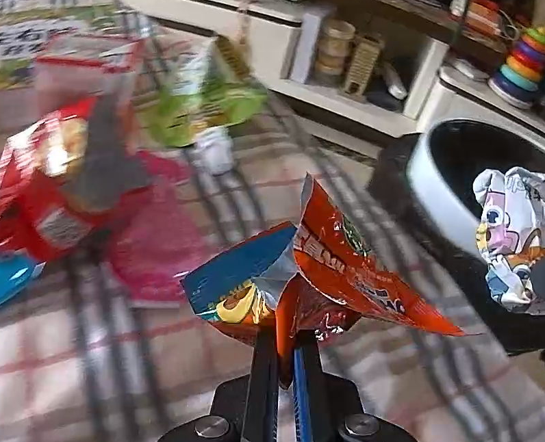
Query: The red snack packet at (53, 192) or the pink wrapper at (155, 254): which one is farther away from the camera?
Result: the pink wrapper
Query: For this image, determine the depth of the green packet at (203, 103).
Result: 26 cm
Query: distance from camera to the book at (27, 54)?
Result: 27 cm
Query: Please verify whether the lens is less than 20 cm from the crumpled orange snack wrapper at (333, 278).
Result: yep
Query: Need depth of pixel (538, 423) from the camera.
Result: 17 cm
Query: From the camera's point of view, is pixel (426, 263) or pixel (337, 178) farther away?
Result: pixel (337, 178)
